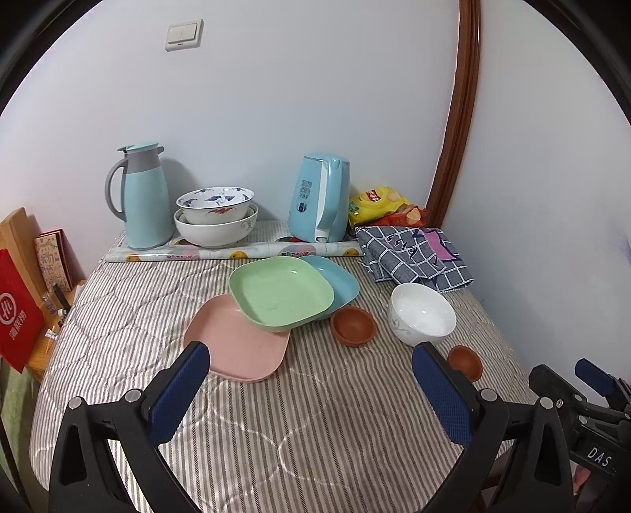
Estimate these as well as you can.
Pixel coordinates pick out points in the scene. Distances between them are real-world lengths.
The segment joining pixel 111,287 and pixel 348,240 has a length of 22.0 inches.
In camera coordinates, pixel 166,305 has a depth of 14.3 inches.
Of pixel 282,384 and pixel 369,158, the shallower in depth is pixel 282,384.
From the look of it, pixel 483,399 is 2.4 inches from the camera.
Pixel 234,416 is at a depth of 9.6 inches.
Between pixel 111,287 and pixel 348,240, the object deeper in the scene is pixel 348,240.
Pixel 282,384 lies at a distance from pixel 369,158 of about 24.3 inches.
